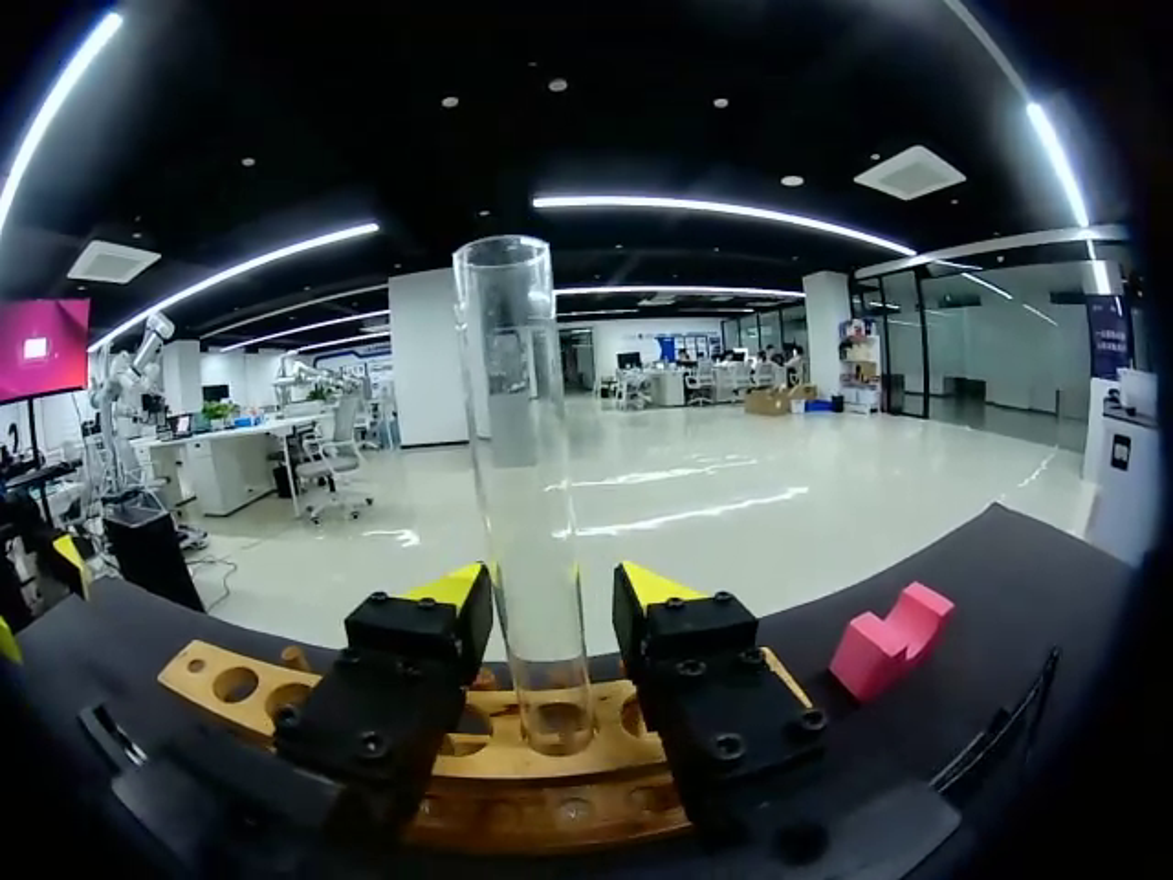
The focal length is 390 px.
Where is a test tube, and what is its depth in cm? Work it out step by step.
Position in the image: (510, 358)
Edge pixels: (480, 500), (569, 490)
Apparent size = sqrt((569 - 480)**2 + (500 - 490)**2) = 90 px
Real size ~ 2.3 cm
Depth = focal length * real size / apparent size = 390 * 2.3 / 90 = 10.0 cm
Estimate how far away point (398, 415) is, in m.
4.74
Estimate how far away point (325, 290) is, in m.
4.40
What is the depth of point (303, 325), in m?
4.95
